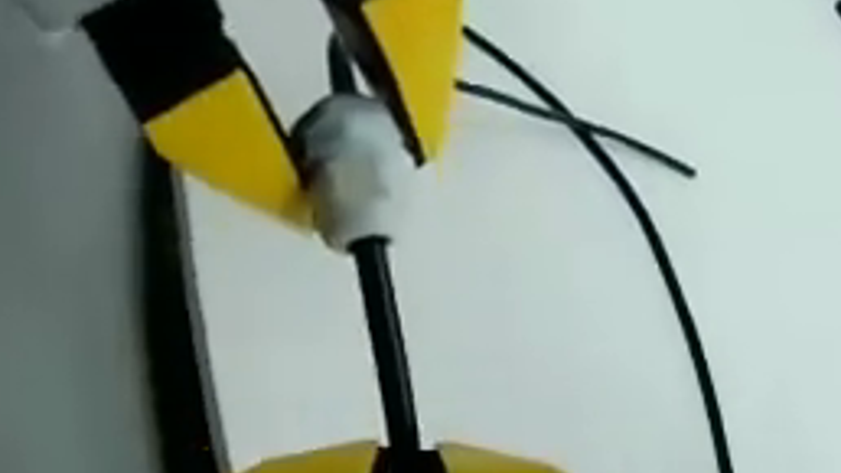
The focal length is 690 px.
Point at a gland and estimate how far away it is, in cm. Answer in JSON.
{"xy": [350, 158], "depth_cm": 13.6}
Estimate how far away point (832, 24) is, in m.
0.919
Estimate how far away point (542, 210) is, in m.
0.385
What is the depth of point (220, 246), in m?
0.284
